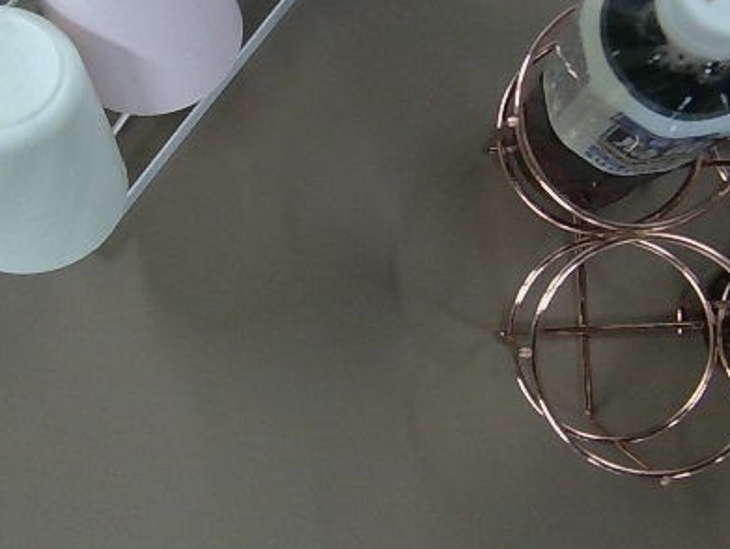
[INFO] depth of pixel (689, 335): 16.7 inches
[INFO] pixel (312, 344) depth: 17.1 inches
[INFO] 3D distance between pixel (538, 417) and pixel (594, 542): 2.6 inches
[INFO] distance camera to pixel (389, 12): 16.9 inches
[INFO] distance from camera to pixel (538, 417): 16.9 inches
